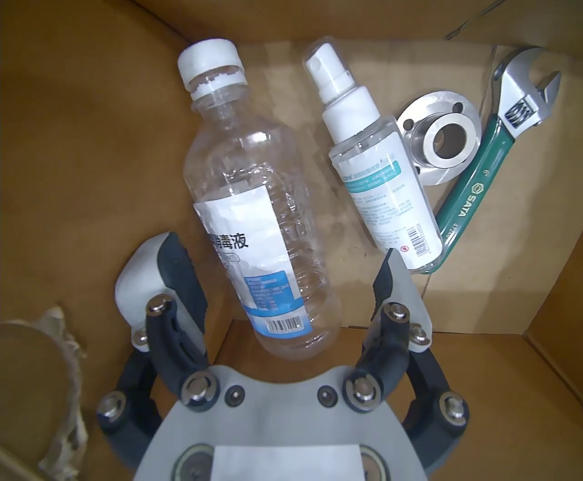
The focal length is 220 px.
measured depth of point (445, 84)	12.1 cm
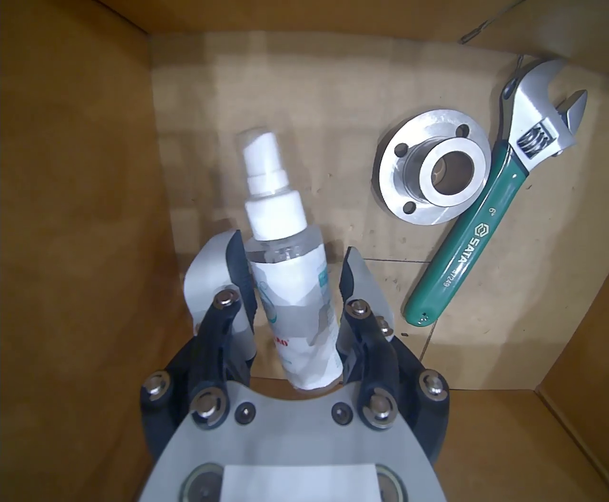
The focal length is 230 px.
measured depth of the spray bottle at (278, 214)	9.9 cm
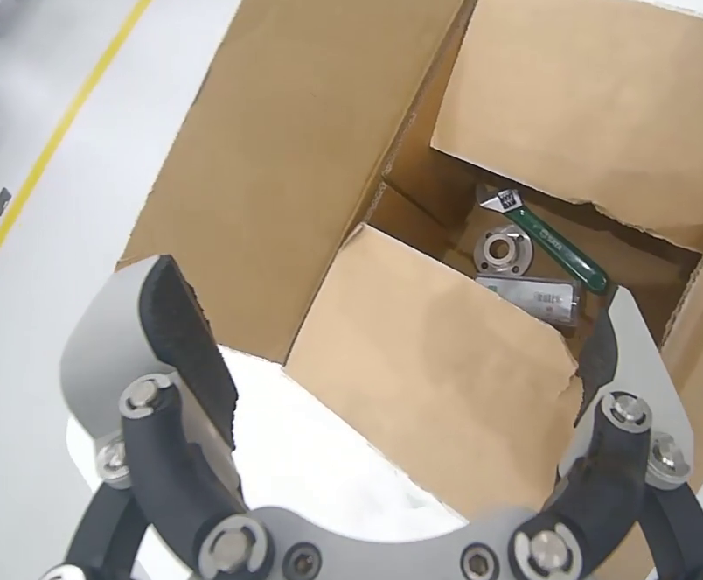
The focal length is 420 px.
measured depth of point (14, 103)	219.7 cm
